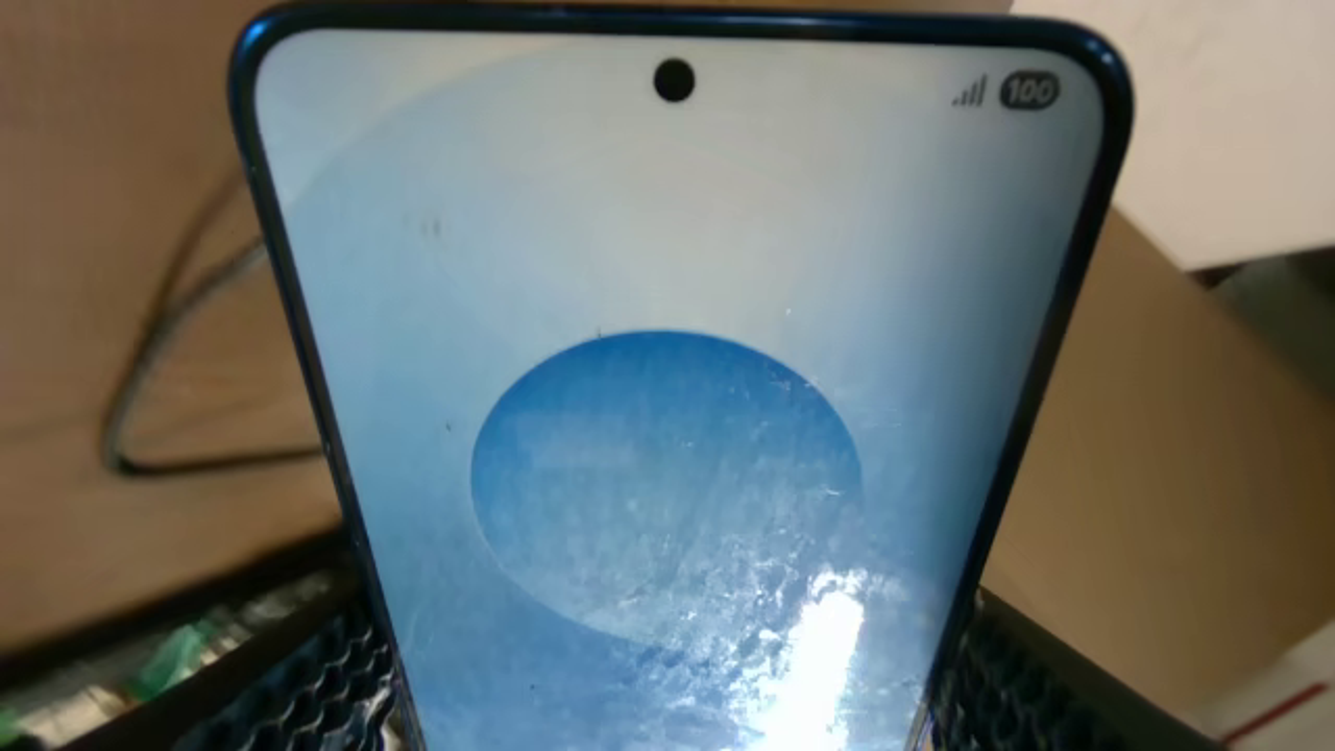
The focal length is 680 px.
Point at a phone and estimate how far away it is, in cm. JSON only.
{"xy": [683, 240], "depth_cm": 6.5}
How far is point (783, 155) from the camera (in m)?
0.060
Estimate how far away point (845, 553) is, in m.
0.081
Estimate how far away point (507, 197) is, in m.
0.064
